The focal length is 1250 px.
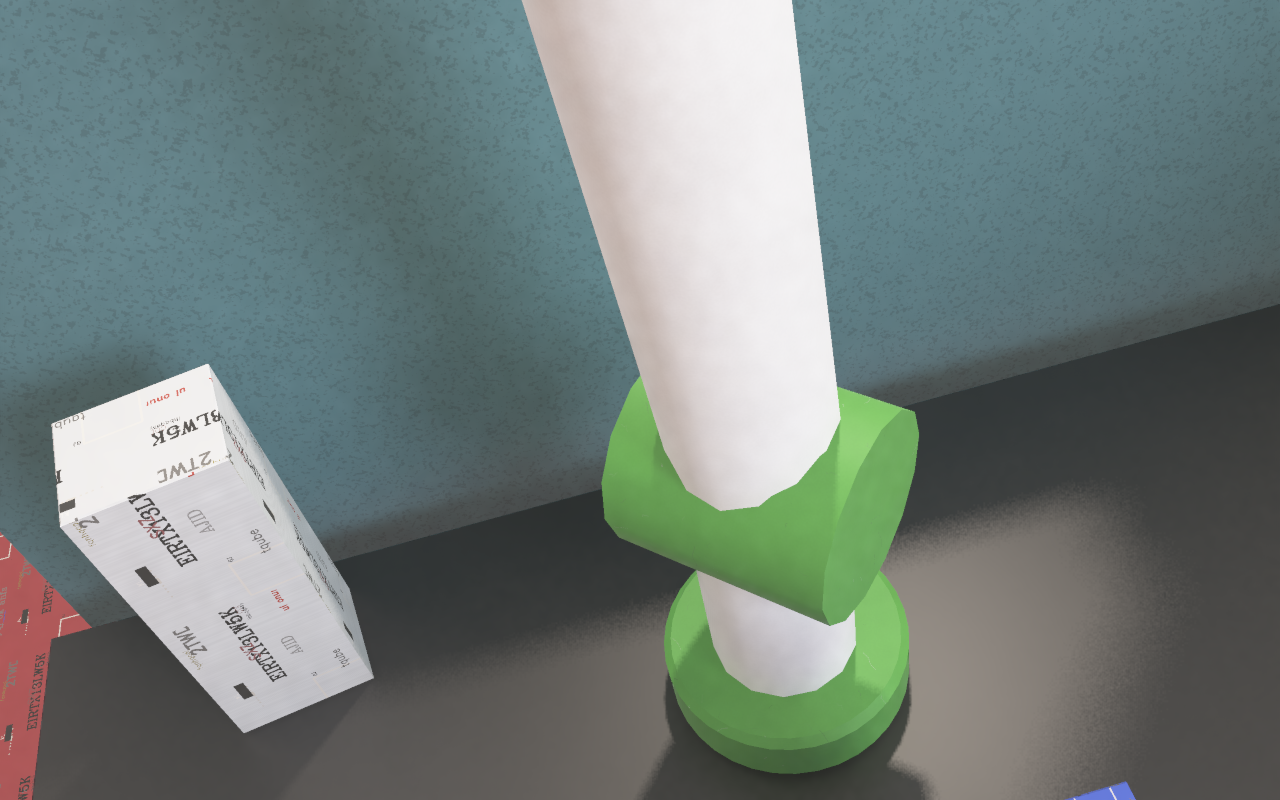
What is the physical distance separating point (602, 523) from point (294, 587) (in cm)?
19.2

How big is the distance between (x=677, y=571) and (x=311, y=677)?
0.679ft

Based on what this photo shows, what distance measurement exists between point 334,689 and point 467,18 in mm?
363

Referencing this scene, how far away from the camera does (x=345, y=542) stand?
2.681 feet

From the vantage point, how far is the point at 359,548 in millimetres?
825

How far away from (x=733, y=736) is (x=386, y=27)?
36.7 cm

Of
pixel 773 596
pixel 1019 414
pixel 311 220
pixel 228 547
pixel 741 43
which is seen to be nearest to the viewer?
pixel 741 43

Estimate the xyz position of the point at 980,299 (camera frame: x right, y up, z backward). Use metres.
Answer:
(0.211, 0.062, -0.776)

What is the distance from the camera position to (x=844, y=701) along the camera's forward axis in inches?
23.66

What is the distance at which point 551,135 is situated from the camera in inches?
24.42

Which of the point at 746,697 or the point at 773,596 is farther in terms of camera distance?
the point at 746,697

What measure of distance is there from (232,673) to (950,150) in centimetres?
47.1

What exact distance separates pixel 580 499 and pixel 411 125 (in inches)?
10.00

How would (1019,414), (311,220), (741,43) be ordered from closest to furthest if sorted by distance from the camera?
(741,43), (311,220), (1019,414)

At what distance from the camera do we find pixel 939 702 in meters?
0.63

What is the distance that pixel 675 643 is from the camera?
63.6 centimetres

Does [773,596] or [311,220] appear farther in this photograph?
[311,220]

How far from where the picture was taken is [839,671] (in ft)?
2.00

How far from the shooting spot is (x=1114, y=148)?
0.71 metres

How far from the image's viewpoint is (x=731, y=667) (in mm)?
611

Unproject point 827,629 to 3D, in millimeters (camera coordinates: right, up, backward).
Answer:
(86, -105, -574)

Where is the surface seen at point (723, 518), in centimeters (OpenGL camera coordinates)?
(3.3, -4.7, -49.3)
